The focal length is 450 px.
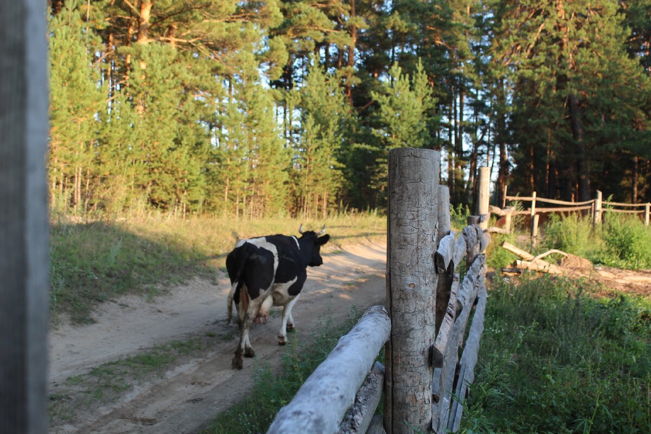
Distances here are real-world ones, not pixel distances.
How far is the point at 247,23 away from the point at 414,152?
22127mm

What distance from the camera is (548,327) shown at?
18.7ft

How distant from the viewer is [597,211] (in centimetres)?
1647

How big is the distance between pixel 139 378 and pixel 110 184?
10848 mm

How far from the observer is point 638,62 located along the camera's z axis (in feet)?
76.7

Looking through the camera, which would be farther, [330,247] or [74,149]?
[330,247]

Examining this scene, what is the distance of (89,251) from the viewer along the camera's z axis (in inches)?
321

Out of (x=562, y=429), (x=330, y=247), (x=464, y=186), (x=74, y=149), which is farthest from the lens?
(x=464, y=186)

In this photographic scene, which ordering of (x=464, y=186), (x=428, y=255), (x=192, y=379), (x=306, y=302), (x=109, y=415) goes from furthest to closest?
(x=464, y=186), (x=306, y=302), (x=192, y=379), (x=109, y=415), (x=428, y=255)

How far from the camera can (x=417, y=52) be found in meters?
33.9

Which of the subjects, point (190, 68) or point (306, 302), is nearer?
point (306, 302)

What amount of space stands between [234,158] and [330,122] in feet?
30.3

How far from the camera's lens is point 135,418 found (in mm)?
4020

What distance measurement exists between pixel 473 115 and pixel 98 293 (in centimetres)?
3465

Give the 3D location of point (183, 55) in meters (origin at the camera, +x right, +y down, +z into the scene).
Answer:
(-6.81, -7.78, 21.78)

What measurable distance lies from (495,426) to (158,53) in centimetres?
1694

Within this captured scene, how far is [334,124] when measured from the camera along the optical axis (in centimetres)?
2839

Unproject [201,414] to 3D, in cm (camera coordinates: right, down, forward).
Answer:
(-113, 179, 412)

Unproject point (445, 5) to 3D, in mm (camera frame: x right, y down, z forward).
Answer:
(8410, -14789, 31734)

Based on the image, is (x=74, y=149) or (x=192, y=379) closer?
(x=192, y=379)

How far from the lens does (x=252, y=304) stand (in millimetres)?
5480

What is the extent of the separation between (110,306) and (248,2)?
19754 mm

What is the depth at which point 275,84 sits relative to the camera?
35.6 m
